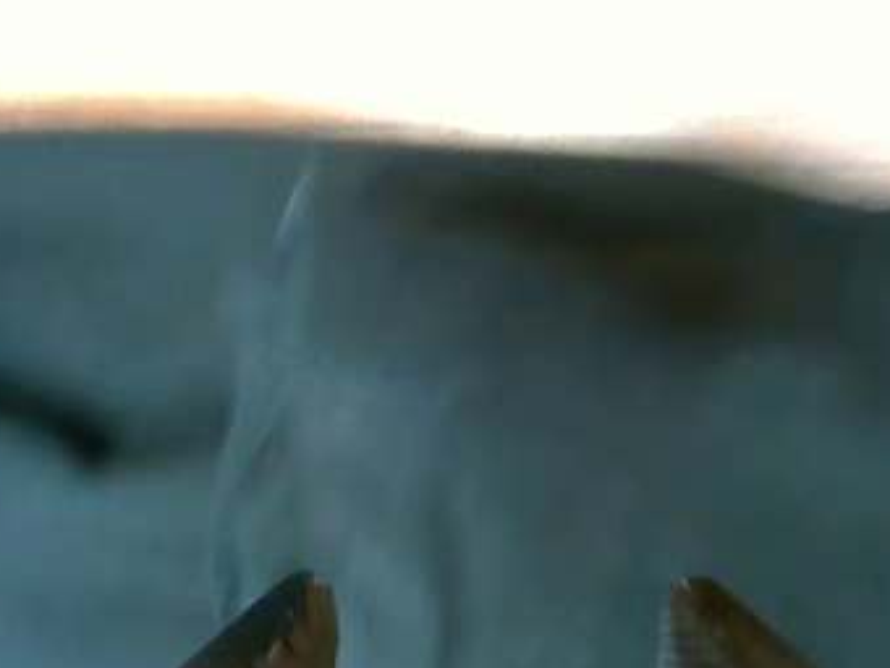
Input: How far is the cloth located at column 506, row 386 laterally from where the fingertips are? (Unit: cm)
Output: right: 0.2
Input: Let me know the depth of the cloth located at column 506, row 386. (Unit: cm) Leave out the unit.
Output: 19.2
